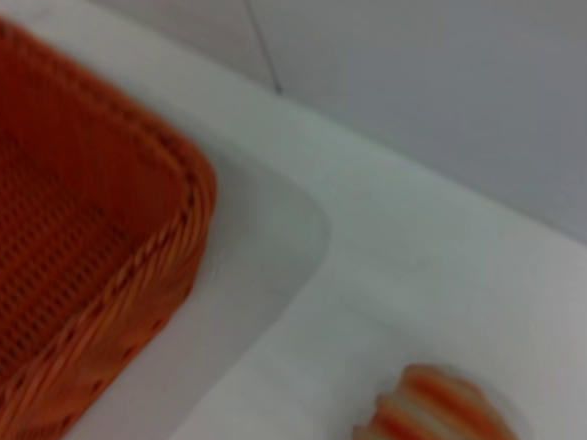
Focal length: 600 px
Operator: Which is farther out, the spot at (359, 380) or the spot at (27, 120)?
Robot: The spot at (27, 120) is deeper.
Operator: What depth would a depth sensor at the camera report for the spot at (193, 370)? Answer in centimetres.
Robot: Depth: 29.9 centimeters.
Operator: Depth of the spot at (538, 286) from the viewer? Answer in centimetres.
Robot: I'd estimate 28.6 centimeters.
Operator: Estimate the camera's range to the spot at (217, 365). Answer in centimetres.
Robot: Its depth is about 29.7 centimeters.
Operator: Tell me if the spot at (221, 90) is nearer to the camera than 30 centimeters. Return a boolean.
Robot: false
